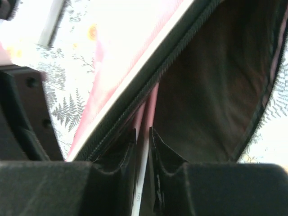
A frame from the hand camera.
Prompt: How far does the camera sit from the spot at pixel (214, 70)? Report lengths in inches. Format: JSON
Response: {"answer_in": 9.1}

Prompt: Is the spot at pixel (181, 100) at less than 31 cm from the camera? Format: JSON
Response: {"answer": true}

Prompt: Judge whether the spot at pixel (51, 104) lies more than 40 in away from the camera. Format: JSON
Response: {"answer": false}

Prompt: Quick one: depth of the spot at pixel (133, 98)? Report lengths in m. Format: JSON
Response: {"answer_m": 0.097}

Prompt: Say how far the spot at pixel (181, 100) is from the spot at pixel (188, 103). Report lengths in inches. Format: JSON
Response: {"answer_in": 0.4}

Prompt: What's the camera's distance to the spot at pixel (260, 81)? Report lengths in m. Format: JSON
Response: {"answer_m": 0.211}

